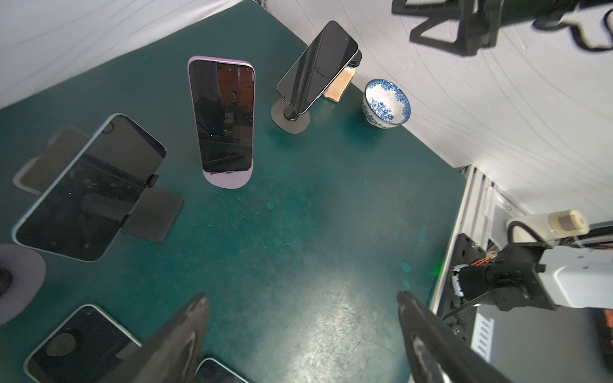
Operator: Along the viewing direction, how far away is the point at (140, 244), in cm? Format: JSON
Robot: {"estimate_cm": 30.3}
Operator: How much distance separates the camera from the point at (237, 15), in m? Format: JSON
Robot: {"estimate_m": 0.527}
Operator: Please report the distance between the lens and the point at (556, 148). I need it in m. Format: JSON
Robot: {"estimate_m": 0.456}
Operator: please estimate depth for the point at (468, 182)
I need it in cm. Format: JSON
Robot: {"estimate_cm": 55.0}
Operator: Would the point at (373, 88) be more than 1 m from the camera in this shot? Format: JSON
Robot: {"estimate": false}
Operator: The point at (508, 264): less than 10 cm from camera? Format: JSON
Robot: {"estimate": false}
